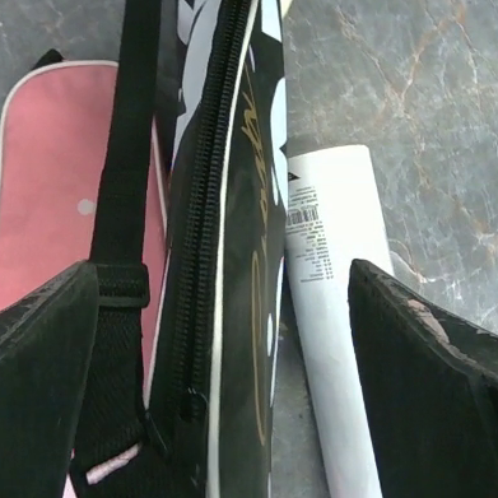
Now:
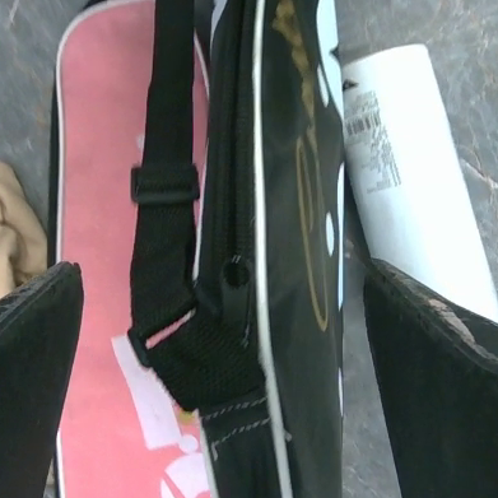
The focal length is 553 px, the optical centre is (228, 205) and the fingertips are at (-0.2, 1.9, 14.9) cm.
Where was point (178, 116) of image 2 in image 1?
[134, 210]
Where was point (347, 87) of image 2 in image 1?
[291, 179]
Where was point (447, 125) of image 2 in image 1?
[382, 219]
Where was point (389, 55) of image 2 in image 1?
[333, 152]
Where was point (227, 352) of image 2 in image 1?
[174, 492]
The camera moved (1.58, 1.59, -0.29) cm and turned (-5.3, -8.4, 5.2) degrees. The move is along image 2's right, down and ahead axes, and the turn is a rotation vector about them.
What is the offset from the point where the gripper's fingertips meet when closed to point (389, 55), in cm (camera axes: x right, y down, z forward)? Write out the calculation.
Match in image 1: (333, 152)
Lens distortion: small
Corrected for the turn = (333, 152) rotated by (5.3, 8.4, -5.2) degrees = (414, 83)
Shift in y = 83 − 55 = 28 px
Pixels from centre = 83 − 205 = -122 px
Depth = (focal length × move down − pixels from centre × move ahead) ÷ shift = (553 × 1.59 − (-122) × (-0.29)) ÷ 28 = (879.27 − 35.38) ÷ 28 = 843.89 ÷ 28 = 30.1 cm
Right of the camera = (x − centre x) × depth ÷ focal length = (389 − 228) × 30.1 ÷ 553 = 8.8 cm
Down from the camera = (y − centre y) × depth ÷ focal length = (55 − 205) × 30.1 ÷ 553 = -8.2 cm
From the fingertips = (right, down, depth) − fingertips = (8.8, -8.2, 30.1) − (-0.2, 1.9, 14.9) = (9.0, -10.1, 15.2) cm
Is that point where the fingertips would close? no
